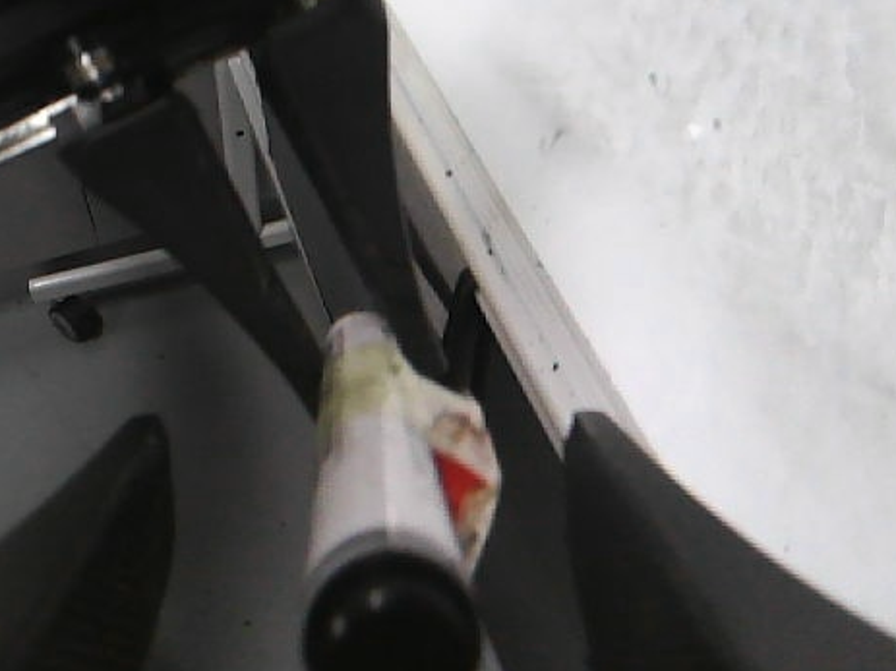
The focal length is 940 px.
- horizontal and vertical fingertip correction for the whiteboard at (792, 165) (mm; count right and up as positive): 106, 0
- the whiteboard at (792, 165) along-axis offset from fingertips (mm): 128
